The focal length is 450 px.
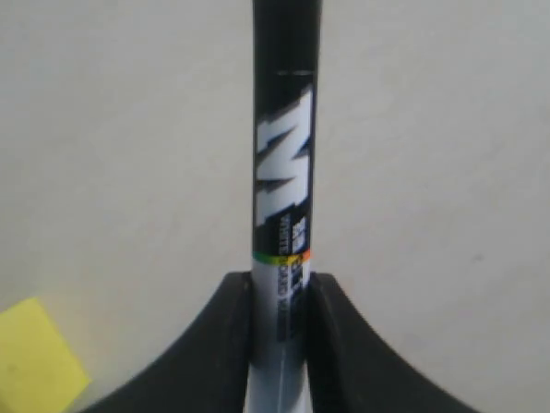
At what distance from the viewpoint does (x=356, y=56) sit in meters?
0.241

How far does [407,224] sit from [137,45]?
6.96 inches

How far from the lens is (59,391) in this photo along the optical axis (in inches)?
10.04

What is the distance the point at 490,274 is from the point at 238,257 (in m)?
0.138

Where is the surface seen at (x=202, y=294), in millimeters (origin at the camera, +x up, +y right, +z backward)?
(-50, -41, -261)

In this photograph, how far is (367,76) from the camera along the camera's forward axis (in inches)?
9.53

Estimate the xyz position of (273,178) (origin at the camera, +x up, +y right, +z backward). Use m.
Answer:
(0.006, 0.000, -0.097)

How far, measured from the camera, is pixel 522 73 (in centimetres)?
23.9

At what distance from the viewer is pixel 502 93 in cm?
24.0

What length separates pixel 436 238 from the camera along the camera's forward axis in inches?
9.85

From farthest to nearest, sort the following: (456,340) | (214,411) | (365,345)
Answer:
(456,340) > (365,345) > (214,411)

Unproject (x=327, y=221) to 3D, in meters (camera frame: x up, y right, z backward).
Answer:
(-0.008, 0.029, -0.252)

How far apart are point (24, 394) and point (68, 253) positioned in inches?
2.88

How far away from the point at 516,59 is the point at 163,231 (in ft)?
0.695

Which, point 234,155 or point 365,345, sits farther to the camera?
point 234,155

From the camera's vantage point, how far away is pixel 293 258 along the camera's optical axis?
103 mm

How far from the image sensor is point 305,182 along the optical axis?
3.92 inches

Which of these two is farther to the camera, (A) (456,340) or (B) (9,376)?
(A) (456,340)

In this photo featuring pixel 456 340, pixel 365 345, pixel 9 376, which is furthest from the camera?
pixel 456 340

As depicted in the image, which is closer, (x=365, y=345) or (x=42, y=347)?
(x=365, y=345)

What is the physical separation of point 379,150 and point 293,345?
0.161 metres

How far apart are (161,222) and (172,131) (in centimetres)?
5.1

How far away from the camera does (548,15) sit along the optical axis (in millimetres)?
235
